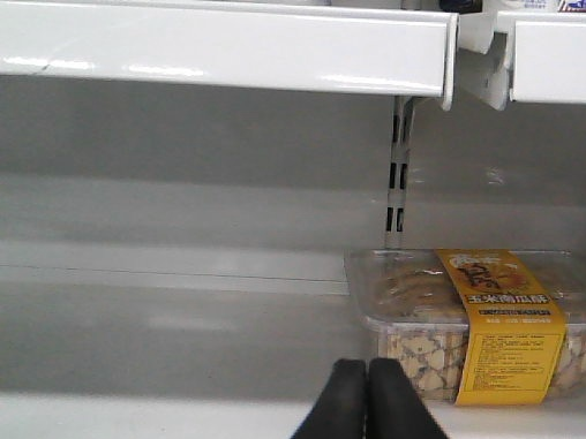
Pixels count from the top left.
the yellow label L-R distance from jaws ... Right by 11 cm
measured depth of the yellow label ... 42 cm
